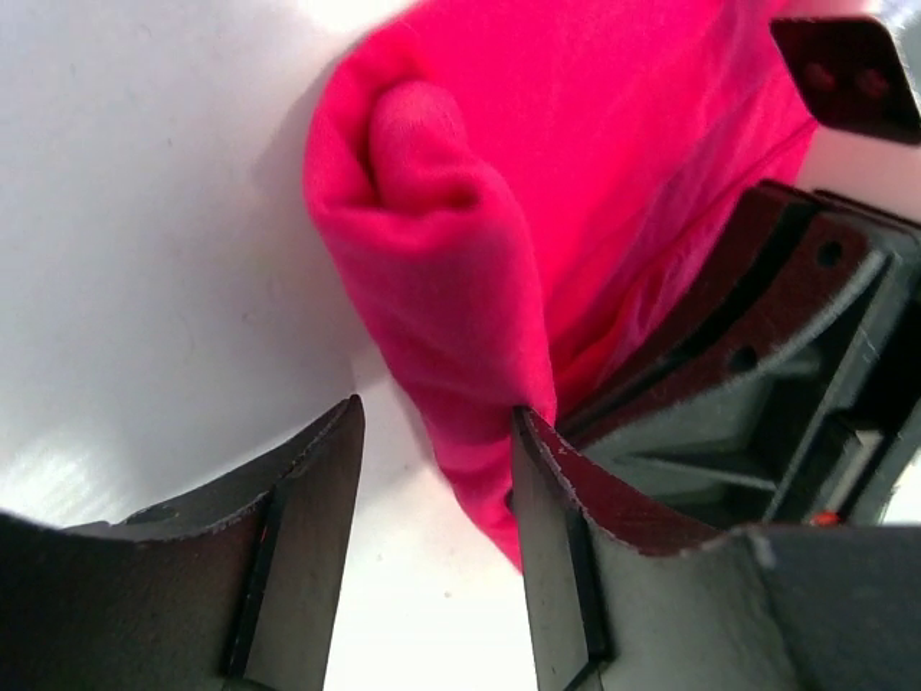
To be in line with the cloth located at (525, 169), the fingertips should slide 24 millimeters right.
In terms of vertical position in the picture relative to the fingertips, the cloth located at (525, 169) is further up.
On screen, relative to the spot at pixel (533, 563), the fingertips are higher.
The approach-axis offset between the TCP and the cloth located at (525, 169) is 60 millimeters.
